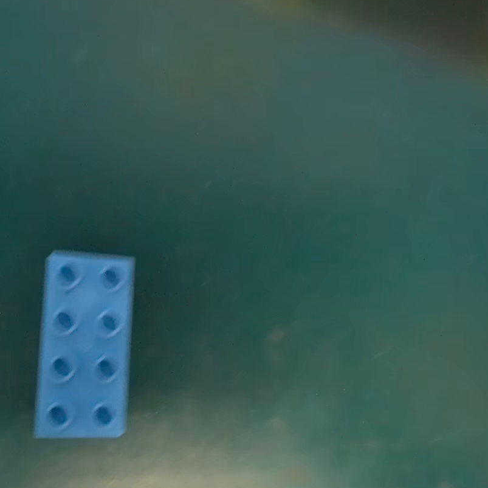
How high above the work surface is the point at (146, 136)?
0mm.
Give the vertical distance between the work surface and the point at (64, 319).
19mm.
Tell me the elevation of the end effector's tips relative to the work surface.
83mm.
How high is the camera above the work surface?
180mm.
